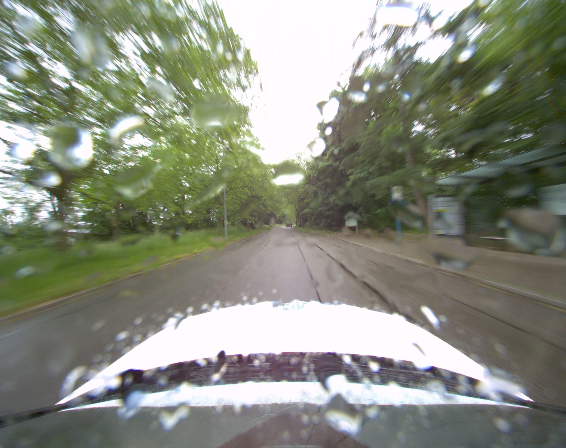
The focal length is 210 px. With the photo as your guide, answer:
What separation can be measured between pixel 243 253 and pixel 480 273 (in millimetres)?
9511

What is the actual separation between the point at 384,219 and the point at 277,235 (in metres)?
15.4

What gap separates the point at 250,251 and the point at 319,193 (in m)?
15.9

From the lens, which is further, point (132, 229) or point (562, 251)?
point (132, 229)

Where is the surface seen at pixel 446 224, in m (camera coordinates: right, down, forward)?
(7.26, 0.10, 9.66)

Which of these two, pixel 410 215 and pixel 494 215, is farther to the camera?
pixel 410 215

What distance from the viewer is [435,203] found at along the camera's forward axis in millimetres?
9629

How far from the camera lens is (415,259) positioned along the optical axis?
7.50m

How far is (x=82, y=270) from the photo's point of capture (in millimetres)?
6634

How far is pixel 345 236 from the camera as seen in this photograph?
20.0 metres

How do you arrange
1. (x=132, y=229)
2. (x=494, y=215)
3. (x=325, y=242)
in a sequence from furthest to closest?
(x=132, y=229), (x=325, y=242), (x=494, y=215)

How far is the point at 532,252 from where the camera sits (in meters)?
7.16

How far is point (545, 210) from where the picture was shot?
6.60 m

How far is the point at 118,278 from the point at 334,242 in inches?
516

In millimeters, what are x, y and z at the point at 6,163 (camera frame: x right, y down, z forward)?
(-14961, -3087, 11288)

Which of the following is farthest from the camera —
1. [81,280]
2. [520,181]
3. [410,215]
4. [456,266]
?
[410,215]

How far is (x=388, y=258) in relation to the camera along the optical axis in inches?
333

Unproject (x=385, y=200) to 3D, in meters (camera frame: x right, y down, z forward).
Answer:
(6.68, -1.51, 14.29)

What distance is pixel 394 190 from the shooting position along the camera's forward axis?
12375 mm

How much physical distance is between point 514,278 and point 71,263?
13.6m

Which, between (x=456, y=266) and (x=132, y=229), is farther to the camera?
(x=132, y=229)

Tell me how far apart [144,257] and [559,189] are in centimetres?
1511

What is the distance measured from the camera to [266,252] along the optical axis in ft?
36.9
